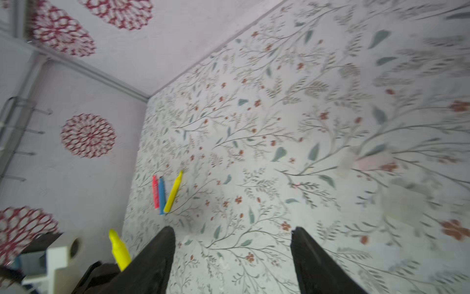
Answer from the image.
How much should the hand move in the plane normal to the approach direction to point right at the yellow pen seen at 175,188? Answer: 16.3 centimeters left, 23.5 centimeters down
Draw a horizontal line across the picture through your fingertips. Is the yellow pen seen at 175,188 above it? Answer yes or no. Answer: yes
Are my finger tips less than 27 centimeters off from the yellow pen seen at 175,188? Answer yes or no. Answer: no
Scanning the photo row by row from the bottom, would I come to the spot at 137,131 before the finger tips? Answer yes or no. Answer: no
